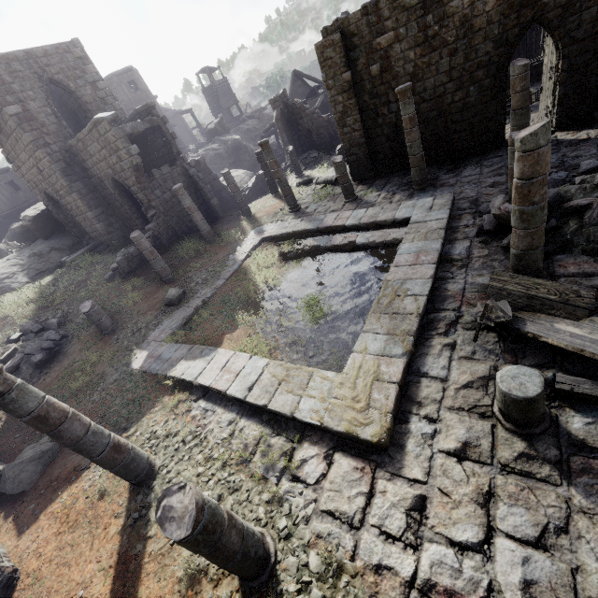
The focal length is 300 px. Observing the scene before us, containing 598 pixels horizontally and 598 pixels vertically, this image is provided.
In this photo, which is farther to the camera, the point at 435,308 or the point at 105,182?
the point at 105,182

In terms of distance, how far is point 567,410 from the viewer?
15.4 feet

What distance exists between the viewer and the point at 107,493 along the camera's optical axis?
21.7 feet

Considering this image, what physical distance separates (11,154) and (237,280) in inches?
708

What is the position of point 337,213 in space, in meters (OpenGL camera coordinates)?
(1.77, 3.89, -13.62)

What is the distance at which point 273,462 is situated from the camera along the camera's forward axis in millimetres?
5926

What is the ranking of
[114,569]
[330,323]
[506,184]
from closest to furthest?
1. [114,569]
2. [330,323]
3. [506,184]

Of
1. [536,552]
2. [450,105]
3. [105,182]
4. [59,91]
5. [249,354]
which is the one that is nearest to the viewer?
[536,552]

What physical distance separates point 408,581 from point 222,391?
200 inches

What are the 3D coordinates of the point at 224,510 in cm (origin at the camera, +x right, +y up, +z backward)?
(-103, -294, -415)

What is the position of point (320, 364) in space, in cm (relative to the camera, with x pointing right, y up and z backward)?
(54, -170, -772)

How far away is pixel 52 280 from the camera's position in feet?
57.8

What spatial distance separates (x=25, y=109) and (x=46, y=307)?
421 inches

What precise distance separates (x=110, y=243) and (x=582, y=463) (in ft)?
78.3

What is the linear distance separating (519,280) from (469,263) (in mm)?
1884

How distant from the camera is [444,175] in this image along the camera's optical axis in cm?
1331

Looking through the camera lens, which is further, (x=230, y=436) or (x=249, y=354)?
(x=249, y=354)

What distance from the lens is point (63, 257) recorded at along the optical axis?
21156 mm

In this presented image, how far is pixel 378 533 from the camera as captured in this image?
177 inches

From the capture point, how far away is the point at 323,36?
43.9ft

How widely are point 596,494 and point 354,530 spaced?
3.26 m

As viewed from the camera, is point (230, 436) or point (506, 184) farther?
point (506, 184)

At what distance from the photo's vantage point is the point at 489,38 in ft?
37.1
